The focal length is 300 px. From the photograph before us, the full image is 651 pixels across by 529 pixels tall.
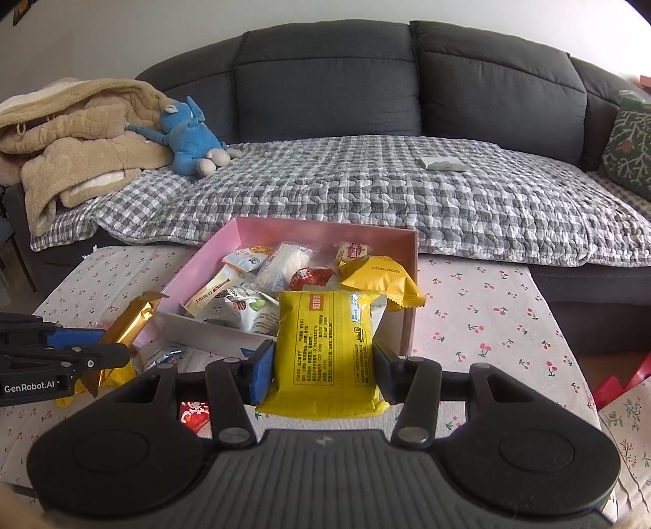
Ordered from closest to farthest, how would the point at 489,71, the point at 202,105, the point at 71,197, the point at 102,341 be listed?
the point at 102,341, the point at 71,197, the point at 489,71, the point at 202,105

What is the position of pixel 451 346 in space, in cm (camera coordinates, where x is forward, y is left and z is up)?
(26.8, -12.4, -6.7)

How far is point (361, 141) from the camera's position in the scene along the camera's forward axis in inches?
28.14

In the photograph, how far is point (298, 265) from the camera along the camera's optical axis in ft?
1.16

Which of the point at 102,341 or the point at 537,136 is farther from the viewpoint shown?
the point at 537,136

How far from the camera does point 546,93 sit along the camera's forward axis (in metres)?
0.60

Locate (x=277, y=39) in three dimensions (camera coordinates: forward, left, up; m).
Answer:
(0.763, 0.148, 0.781)

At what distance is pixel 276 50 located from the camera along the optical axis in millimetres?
761

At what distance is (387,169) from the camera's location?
0.47 meters

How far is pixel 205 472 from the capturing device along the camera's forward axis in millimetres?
44

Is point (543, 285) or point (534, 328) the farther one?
point (543, 285)

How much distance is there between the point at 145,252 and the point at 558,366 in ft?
2.00

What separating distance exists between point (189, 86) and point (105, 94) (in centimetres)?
30.9

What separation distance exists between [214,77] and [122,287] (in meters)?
0.82

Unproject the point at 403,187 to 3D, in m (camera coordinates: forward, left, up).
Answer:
(0.416, -0.118, 0.129)

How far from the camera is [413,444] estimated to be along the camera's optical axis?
5.3 cm

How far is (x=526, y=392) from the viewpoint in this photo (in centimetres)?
6.5

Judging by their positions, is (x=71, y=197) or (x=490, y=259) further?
(x=71, y=197)

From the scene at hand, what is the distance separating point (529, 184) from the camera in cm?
41.7

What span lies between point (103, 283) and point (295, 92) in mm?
721

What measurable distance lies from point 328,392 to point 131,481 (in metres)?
0.09

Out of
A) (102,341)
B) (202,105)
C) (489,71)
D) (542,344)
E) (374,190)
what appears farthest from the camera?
(202,105)

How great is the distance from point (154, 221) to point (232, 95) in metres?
0.59
